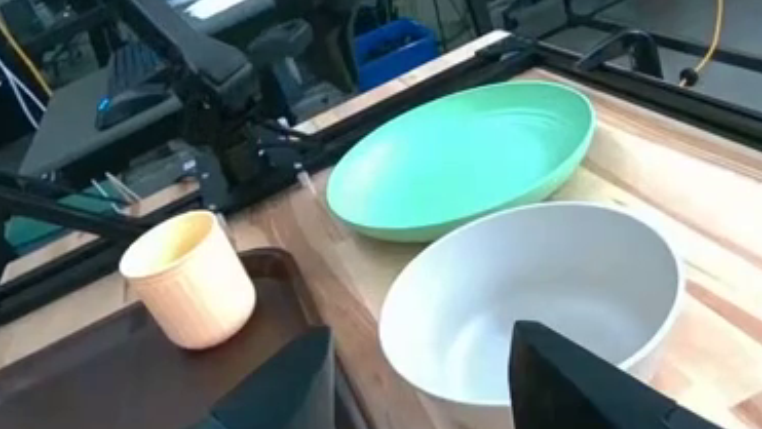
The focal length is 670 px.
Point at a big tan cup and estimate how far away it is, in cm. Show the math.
Pixel: (181, 265)
Endpoints: (149, 310), (234, 253)
Size in the image = sqrt((234 - 149)^2 + (310 - 253)^2) = 102 px
True size ≈ 8.0 cm
Depth = focal length * true size / size in the image = 670 * 8.0 / 102 = 52.5 cm
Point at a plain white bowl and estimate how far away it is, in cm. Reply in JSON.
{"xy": [563, 265], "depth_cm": 43.9}
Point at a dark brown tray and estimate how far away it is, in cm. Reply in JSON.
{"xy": [58, 421], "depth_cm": 55.0}
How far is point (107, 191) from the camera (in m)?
1.045
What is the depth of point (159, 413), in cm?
51.0
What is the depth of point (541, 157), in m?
0.613
